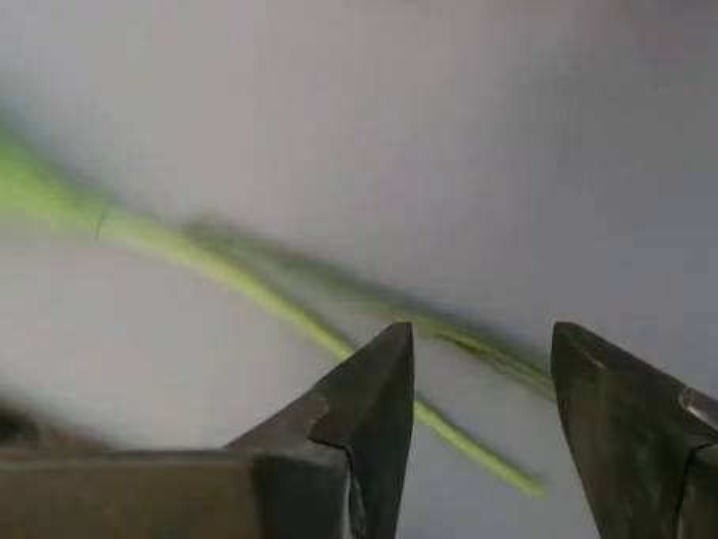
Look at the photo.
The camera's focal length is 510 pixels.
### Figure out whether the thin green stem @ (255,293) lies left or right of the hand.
left

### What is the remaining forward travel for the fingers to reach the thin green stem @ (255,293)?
46 mm

